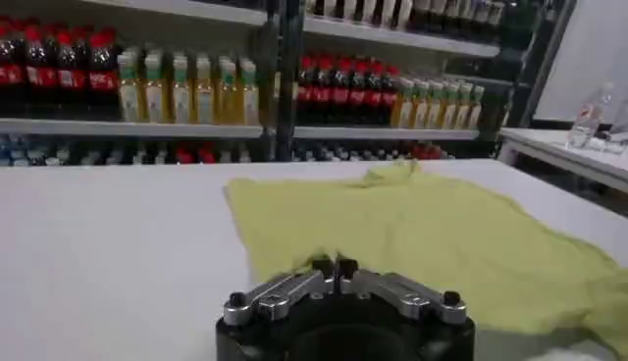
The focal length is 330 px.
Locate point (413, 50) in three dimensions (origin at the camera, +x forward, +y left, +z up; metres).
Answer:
(1.585, -0.485, 0.660)

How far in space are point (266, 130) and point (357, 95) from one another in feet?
1.260

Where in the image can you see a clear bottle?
[587, 117]

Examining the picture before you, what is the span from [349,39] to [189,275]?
52.74 inches

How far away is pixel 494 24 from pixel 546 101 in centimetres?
171.6

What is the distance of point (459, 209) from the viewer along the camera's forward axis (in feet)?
1.876

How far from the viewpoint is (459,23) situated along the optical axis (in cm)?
129.0

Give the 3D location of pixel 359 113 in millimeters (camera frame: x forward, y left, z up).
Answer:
(1269, -175, 280)

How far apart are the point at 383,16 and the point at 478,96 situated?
0.580m

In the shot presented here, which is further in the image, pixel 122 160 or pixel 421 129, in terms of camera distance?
pixel 421 129

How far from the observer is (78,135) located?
1.139 m

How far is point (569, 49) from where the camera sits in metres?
2.488

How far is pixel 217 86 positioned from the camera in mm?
1066

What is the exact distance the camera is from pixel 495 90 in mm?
1399

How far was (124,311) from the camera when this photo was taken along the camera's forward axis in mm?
287

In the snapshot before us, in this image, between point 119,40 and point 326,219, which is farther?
point 119,40

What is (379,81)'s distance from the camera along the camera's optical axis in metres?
1.243

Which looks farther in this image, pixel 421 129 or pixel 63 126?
pixel 421 129
